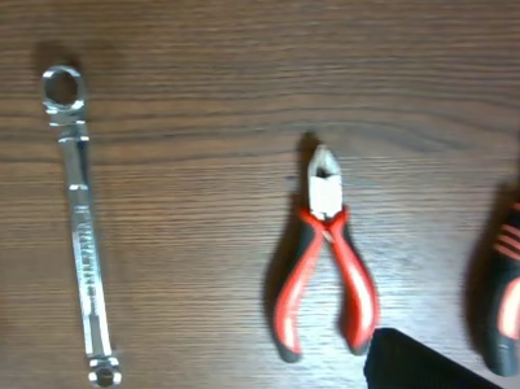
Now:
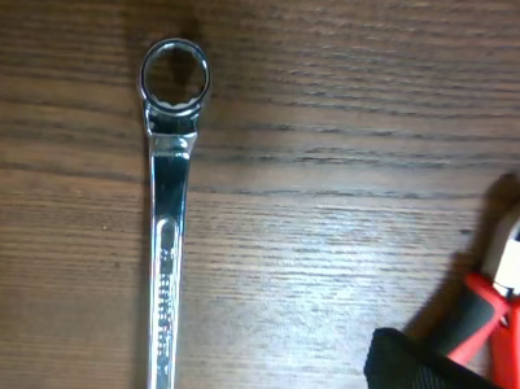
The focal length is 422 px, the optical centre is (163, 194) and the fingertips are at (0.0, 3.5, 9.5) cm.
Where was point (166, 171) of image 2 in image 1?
[68, 153]
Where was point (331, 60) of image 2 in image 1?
[167, 69]
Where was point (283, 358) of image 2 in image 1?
[186, 290]
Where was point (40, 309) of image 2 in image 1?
[5, 263]
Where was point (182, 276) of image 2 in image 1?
[97, 229]
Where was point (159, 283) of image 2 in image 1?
[79, 236]
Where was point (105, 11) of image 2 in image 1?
[22, 54]
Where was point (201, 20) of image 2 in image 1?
[80, 53]
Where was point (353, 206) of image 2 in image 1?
[208, 166]
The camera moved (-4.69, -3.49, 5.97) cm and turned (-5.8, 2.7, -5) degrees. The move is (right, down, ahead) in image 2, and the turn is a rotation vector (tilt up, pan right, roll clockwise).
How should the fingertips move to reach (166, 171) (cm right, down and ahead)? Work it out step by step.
Match in image 1: (68, 153)
Lens distortion: small
With the camera's turn undone = (68, 153) rotated by (5.8, -2.7, 5) degrees = (51, 99)
Disparity in x = 51 − 166 = -115 px
Pixels from centre = 51 − 163 = -112 px
Depth = (focal length × move right − pixels from centre × move ahead) / disparity = (422 × (-4.69) − (-112) × 5.97) / (-115) = (-1979.18 − (-668.64)) / (-115) = -1310.54 / (-115) = 11.4 cm
Right of the camera = (x − centre x) × depth / focal length = (166 − 163) × 11.4 / 422 = 0.1 cm
Down from the camera = (y − centre y) × depth / focal length = (171 − 194) × 11.4 / 422 = -0.6 cm
Offset = (right, down, depth) − fingertips = (0.1, -0.6, 11.4) − (0.0, 3.5, 9.5) = (0.1, -4.1, 1.9) cm
Would the fingertips close on that exact spot? no
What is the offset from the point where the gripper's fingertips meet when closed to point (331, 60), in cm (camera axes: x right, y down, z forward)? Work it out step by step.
Match in image 1: (167, 69)
Lens distortion: small
With the camera's turn undone = (167, 69) rotated by (5.8, -2.7, 5) degrees = (160, 21)
Disparity in x = 160 − 331 = -171 px
Pixels from centre = 160 − 163 = -3 px
Depth = (focal length × move right − pixels from centre × move ahead) / disparity = (422 × (-4.69) − (-3) × 5.97) / (-171) = (-1979.18 − (-17.91)) / (-171) = -1961.27 / (-171) = 11.5 cm
Right of the camera = (x − centre x) × depth / focal length = (331 − 163) × 11.5 / 422 = 4.6 cm
Down from the camera = (y − centre y) × depth / focal length = (60 − 194) × 11.5 / 422 = -3.7 cm
Offset = (right, down, depth) − fingertips = (4.6, -3.7, 11.5) − (0.0, 3.5, 9.5) = (4.6, -7.2, 2.0) cm
Would the fingertips close on that exact spot? no
